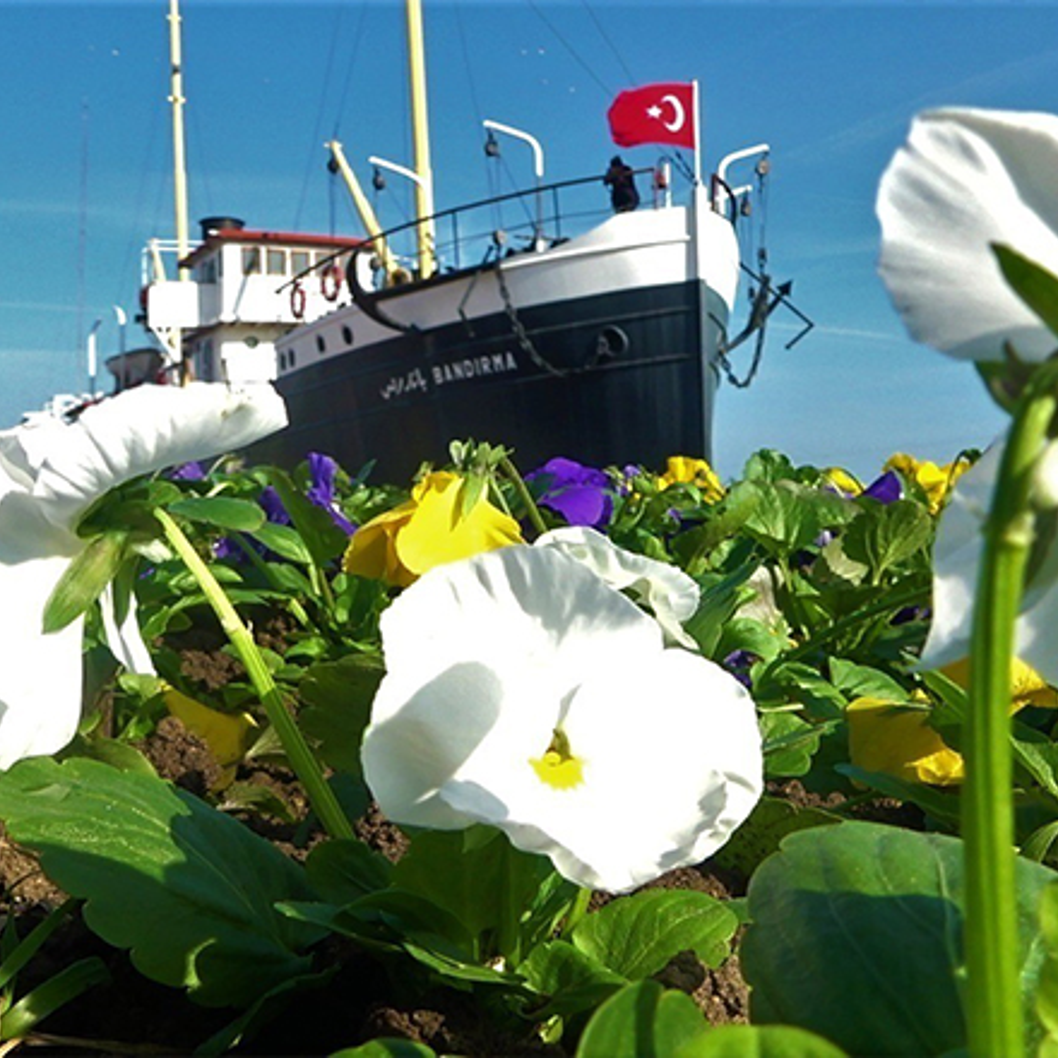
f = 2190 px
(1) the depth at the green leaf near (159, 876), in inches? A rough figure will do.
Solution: 12
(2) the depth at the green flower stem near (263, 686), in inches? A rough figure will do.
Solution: 12
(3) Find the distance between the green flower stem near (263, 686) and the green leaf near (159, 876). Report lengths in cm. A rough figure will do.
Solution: 3
